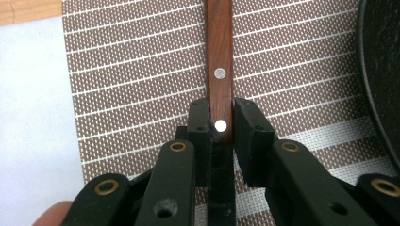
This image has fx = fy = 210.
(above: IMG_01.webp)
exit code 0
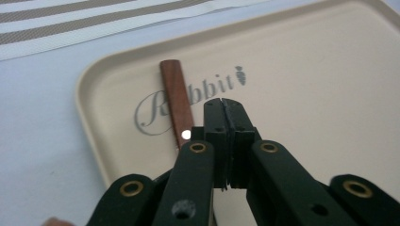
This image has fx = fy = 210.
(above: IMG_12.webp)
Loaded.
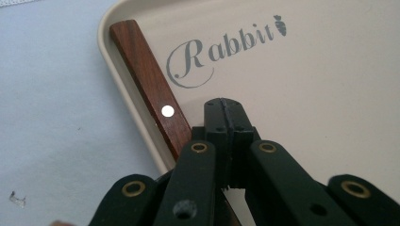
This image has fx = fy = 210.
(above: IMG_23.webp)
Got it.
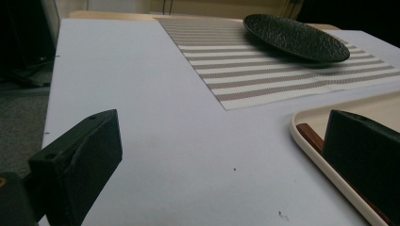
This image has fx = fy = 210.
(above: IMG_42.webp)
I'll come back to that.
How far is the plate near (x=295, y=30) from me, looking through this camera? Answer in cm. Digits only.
45.2
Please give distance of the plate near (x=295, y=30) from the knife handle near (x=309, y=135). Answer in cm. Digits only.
34.3
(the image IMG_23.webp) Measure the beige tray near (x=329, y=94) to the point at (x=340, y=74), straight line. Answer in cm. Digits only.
2.3
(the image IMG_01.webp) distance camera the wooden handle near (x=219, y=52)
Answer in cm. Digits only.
9.6
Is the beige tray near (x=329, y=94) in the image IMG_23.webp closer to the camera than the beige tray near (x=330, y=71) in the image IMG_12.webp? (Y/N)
Y.
